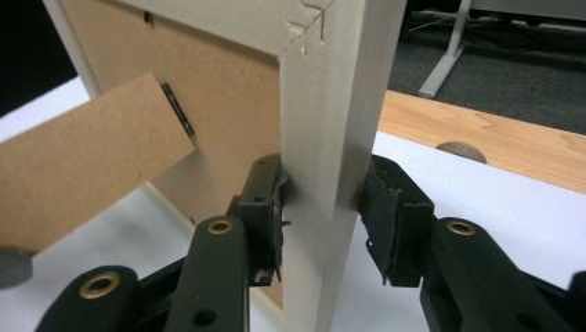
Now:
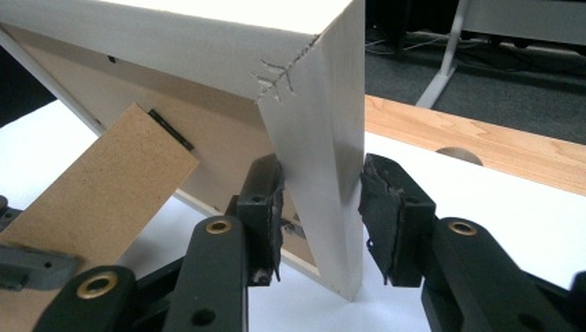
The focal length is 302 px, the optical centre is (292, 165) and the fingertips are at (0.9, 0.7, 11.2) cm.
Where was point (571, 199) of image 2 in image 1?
[581, 201]
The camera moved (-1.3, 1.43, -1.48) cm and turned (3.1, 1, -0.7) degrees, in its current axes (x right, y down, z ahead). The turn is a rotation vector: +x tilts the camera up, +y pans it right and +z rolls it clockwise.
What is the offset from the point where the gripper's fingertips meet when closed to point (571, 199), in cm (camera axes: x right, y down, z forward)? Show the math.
In image 1: (581, 201)
Lens distortion: small
Without the rotation = (581, 201) rotated by (-3.1, -1, 0.7) degrees = (573, 220)
Disparity in y = 220 - 199 = 21 px
Pixels from centre = 220 - 165 = 55 px
Depth = (focal length × move down - pixels from centre × move ahead) / disparity = (302 × 1.43 - 55 × (-1.48)) / 21 = (431.86 - (-81.4)) / 21 = 513.26 / 21 = 24.4 cm
Right of the camera ≈ 22.8 cm
Down from the camera ≈ 2.8 cm
From the fingertips = (right, down, depth) - fingertips = (22.8, 2.8, 24.4) - (0.9, 0.7, 11.2) = (21.9, 2.1, 13.2) cm
Would the fingertips close on that exact spot? no
